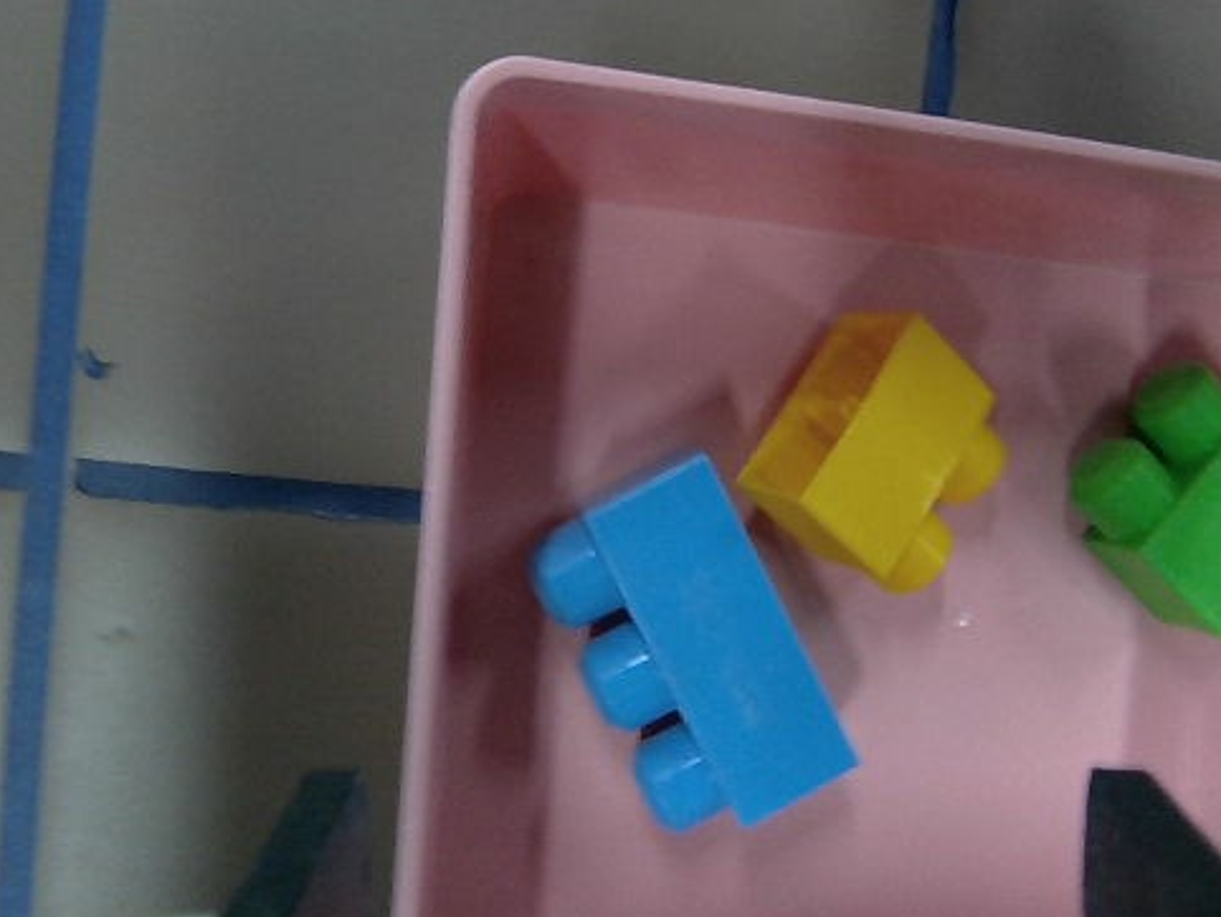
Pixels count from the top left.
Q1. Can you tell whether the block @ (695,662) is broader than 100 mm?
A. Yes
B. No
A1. B

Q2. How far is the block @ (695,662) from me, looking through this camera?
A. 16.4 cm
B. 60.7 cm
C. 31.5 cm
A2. C

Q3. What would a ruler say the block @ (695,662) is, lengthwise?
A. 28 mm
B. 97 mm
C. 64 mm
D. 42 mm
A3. B

